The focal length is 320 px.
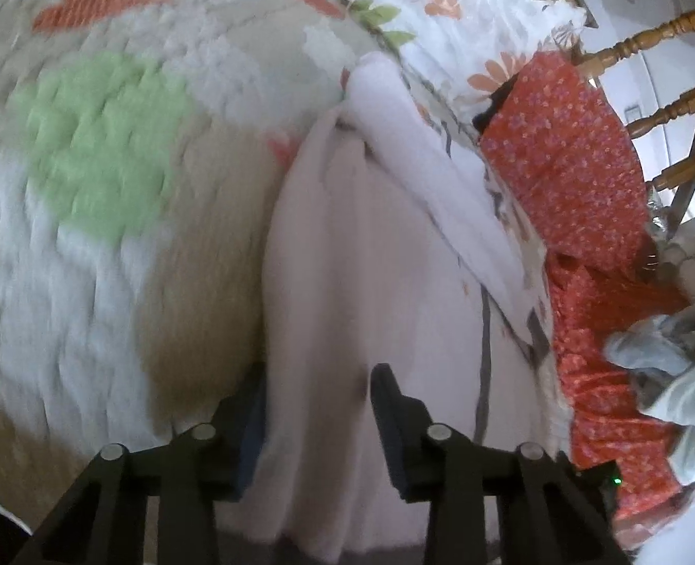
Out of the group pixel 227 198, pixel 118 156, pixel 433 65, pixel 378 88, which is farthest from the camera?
pixel 433 65

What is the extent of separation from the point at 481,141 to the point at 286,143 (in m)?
0.61

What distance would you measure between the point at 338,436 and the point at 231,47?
23.7 centimetres

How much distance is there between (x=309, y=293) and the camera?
132 mm

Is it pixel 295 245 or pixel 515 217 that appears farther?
pixel 515 217

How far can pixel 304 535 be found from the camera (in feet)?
0.31

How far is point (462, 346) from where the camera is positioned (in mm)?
231

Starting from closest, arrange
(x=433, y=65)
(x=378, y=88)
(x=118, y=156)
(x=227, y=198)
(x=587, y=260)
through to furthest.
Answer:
(x=118, y=156) → (x=227, y=198) → (x=378, y=88) → (x=433, y=65) → (x=587, y=260)

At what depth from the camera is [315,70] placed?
0.761 ft

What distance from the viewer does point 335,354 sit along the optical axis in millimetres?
129

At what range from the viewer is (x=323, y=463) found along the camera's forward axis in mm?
109

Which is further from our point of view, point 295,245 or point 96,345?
point 295,245

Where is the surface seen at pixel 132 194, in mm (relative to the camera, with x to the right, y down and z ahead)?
(-77, -33, 92)

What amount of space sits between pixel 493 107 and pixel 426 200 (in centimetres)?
46.5

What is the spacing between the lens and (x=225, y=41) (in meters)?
0.16

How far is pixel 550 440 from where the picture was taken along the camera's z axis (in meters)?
0.43

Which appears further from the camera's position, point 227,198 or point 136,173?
point 227,198

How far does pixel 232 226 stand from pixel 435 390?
0.505ft

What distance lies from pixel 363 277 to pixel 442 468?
10.2 cm

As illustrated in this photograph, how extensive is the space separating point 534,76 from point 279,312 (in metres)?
0.68

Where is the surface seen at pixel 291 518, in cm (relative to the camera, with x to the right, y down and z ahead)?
(-2.0, 9.2, 9.6)

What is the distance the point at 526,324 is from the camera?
359 millimetres

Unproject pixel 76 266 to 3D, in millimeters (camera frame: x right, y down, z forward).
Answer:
(-87, -6, 74)
